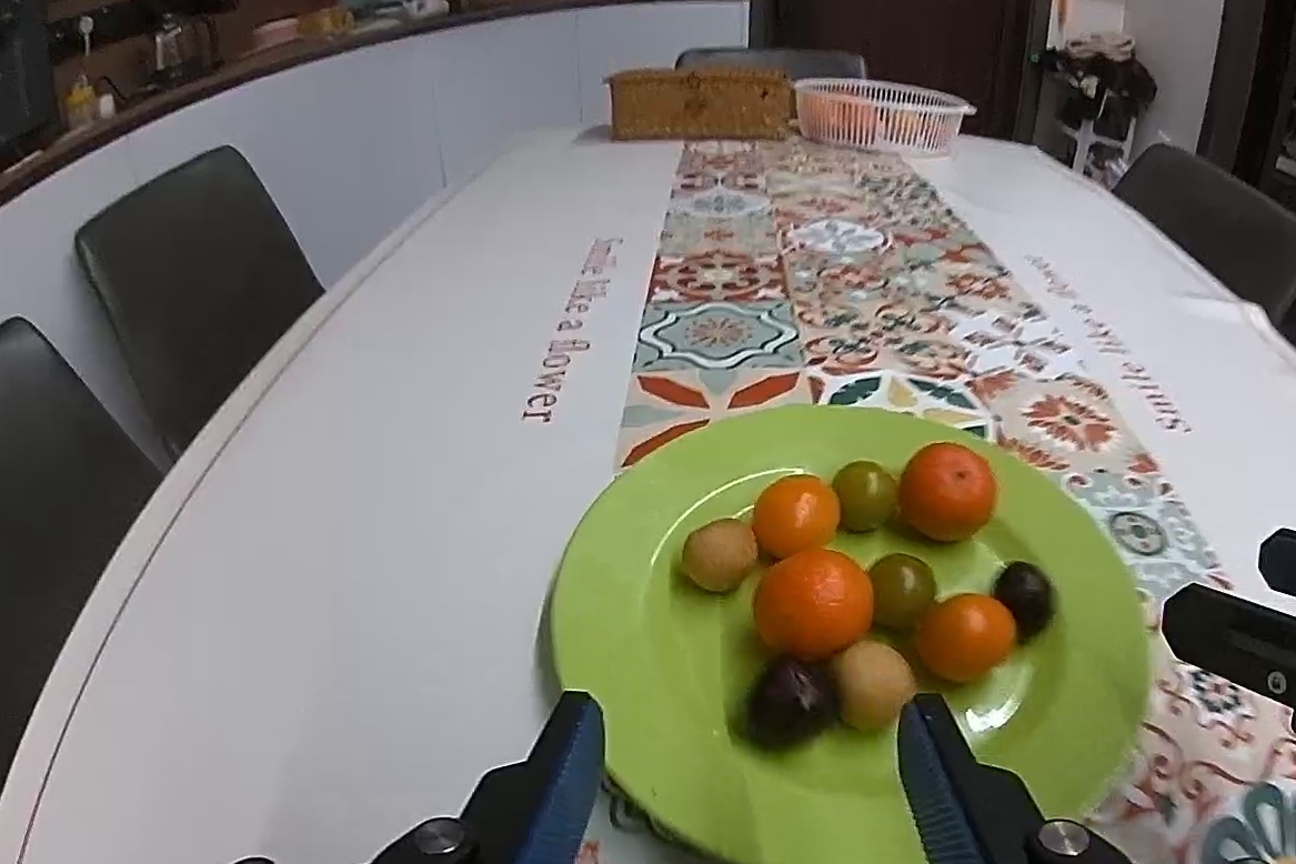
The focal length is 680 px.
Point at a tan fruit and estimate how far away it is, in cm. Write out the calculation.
Pixel: (875, 684)
Endpoints: (869, 639), (883, 729)
Size in pixels = sqrt((883 - 869)^2 + (729 - 639)^2) = 91 px
True size ≈ 2.9 cm
Depth = focal length * true size / size in pixels = 680 * 2.9 / 91 = 21.7 cm
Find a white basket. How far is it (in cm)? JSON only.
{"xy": [884, 111], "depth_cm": 77.0}
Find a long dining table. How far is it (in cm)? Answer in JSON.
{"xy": [335, 489], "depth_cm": 30.4}
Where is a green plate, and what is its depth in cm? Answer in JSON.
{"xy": [645, 646], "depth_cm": 22.8}
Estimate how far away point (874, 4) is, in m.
1.732
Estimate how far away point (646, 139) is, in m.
0.844
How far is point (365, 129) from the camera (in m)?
1.147
